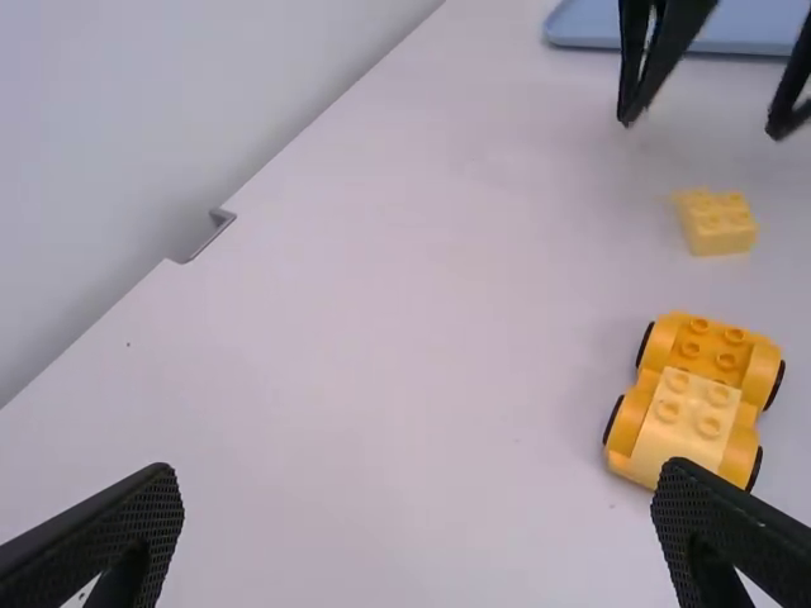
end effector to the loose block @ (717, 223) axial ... 21.7 centimeters
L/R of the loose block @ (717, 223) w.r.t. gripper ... right
